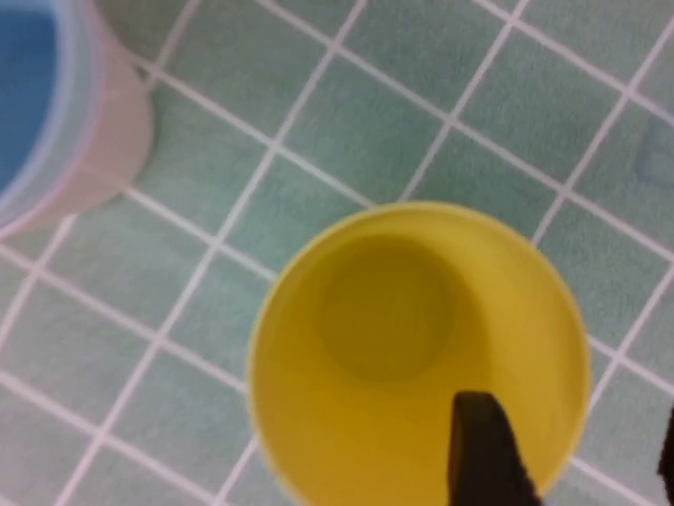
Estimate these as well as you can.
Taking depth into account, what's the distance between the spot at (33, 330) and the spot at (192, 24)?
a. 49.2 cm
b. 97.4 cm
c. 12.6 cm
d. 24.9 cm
c. 12.6 cm
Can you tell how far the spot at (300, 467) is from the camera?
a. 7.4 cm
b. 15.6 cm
b. 15.6 cm
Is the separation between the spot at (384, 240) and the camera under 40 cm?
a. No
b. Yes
b. Yes
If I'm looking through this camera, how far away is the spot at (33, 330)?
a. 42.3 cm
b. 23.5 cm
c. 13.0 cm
b. 23.5 cm
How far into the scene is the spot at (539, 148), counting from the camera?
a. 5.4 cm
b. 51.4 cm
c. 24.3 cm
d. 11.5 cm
c. 24.3 cm
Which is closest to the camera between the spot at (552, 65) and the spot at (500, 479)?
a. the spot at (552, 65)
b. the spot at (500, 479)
b. the spot at (500, 479)
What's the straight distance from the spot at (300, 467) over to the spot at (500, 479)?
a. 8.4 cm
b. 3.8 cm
a. 8.4 cm
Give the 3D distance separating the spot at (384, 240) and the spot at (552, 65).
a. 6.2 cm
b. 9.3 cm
b. 9.3 cm
